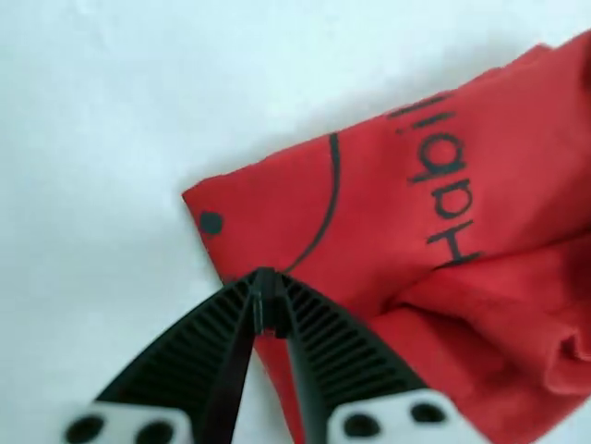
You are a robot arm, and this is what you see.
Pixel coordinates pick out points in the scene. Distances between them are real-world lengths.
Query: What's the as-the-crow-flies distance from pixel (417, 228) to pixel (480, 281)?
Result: 32 millimeters
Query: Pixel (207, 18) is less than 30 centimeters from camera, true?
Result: yep
